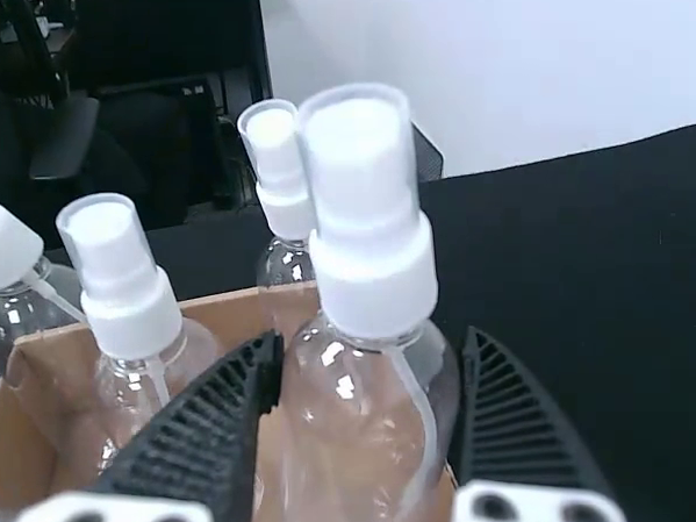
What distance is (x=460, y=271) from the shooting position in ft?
1.066

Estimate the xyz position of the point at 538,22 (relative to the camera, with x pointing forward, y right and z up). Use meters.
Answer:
(0.751, 0.271, 0.338)

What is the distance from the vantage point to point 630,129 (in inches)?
25.05

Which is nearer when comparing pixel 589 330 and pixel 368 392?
pixel 368 392

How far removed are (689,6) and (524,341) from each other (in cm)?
44.1

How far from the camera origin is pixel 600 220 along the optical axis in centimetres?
35.9

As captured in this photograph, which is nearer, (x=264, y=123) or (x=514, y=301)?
(x=264, y=123)

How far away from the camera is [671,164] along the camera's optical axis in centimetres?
40.8

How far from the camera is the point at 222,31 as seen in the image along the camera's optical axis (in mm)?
1374

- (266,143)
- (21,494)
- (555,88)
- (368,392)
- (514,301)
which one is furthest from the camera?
(555,88)

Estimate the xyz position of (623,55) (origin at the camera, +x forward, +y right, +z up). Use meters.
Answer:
(0.615, 0.320, 0.240)

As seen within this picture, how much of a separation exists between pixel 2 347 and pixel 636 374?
278 mm

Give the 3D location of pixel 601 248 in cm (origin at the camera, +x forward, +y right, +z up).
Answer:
(33.7, 16.1, 0.8)

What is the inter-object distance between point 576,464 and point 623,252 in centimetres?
28.5

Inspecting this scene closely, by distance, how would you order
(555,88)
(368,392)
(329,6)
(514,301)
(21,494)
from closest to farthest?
(368,392), (21,494), (514,301), (555,88), (329,6)

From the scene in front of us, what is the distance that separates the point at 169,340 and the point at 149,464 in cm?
7.0

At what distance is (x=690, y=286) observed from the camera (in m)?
0.311

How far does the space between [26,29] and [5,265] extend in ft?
2.745

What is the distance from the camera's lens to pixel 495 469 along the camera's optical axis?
86 millimetres

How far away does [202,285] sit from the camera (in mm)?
330

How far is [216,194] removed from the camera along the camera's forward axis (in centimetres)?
149.1

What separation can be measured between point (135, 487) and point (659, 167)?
43.6cm

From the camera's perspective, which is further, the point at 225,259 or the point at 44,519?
the point at 225,259
